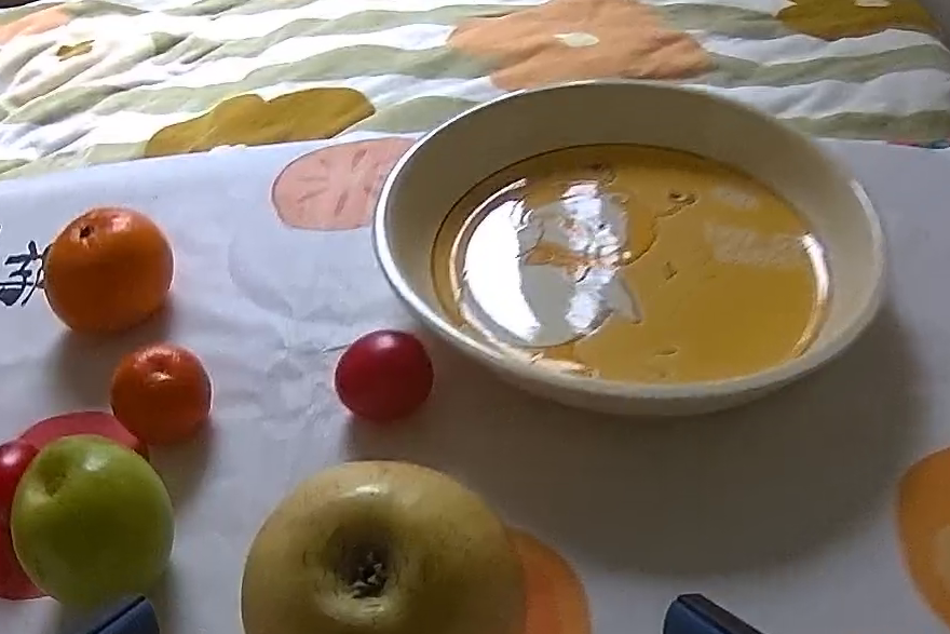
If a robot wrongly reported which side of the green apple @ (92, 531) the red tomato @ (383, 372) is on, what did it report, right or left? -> left
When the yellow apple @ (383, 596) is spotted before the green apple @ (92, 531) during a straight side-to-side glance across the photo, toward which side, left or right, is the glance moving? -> left
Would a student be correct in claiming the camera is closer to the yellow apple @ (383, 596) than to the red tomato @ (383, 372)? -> yes
